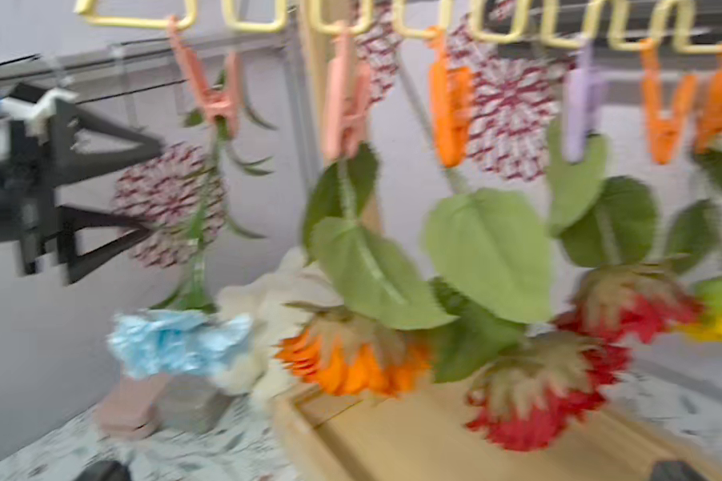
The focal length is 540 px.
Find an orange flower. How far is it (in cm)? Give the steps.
Location: (350, 355)
Endpoints: (297, 335), (415, 380)
Span in the image = sqrt((415 - 297)**2 + (380 - 335)**2) = 126 px
True span ~ 8.0 cm
Depth = focal length * true span / span in the image = 540 * 8.0 / 126 = 34.3 cm
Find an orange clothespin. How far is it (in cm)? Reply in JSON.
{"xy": [344, 86], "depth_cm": 34.5}
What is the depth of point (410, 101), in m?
0.756
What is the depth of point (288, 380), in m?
0.579
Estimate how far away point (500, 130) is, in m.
0.681
